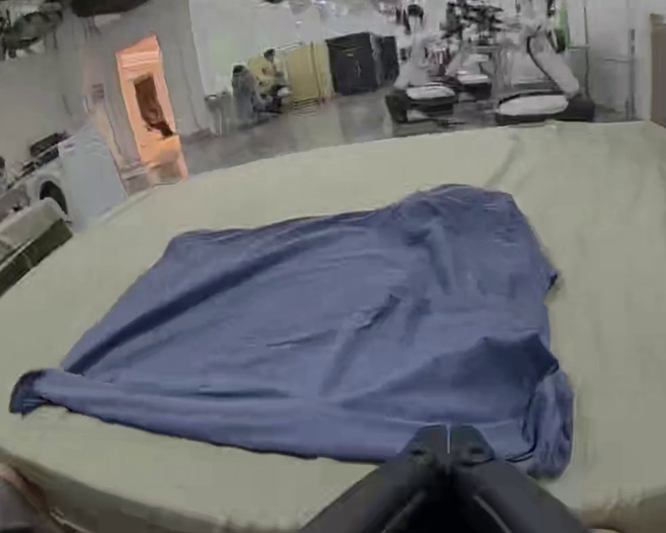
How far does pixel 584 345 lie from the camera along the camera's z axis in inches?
10.97

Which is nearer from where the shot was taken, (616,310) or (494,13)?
(616,310)

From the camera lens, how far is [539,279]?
0.36m

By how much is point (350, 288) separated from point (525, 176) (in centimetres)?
44.0

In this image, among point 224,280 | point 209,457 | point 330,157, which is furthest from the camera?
point 330,157

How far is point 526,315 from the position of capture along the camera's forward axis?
33.0 cm

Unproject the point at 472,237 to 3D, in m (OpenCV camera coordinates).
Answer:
(0.175, -0.038, 0.462)

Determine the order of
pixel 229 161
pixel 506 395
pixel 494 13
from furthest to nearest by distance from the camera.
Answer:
pixel 229 161 → pixel 494 13 → pixel 506 395

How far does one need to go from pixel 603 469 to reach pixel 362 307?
28.2 cm

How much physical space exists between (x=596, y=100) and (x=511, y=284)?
13.500 ft

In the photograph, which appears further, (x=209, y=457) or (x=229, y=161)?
(x=229, y=161)

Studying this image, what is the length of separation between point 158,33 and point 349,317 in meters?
8.21

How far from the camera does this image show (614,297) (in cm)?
31.4

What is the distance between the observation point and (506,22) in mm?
1910

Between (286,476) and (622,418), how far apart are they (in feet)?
0.84

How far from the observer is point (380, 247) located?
52.1cm

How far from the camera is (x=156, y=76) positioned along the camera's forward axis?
681.4 centimetres

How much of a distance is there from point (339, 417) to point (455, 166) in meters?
0.66

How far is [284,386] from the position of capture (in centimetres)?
34.2

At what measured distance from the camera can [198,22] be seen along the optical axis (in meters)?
6.20

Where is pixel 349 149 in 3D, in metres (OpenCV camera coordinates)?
(0.041, -0.356, 1.156)

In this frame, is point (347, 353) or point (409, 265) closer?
point (347, 353)

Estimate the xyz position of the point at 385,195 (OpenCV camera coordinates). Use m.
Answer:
(0.096, -0.132, 0.709)
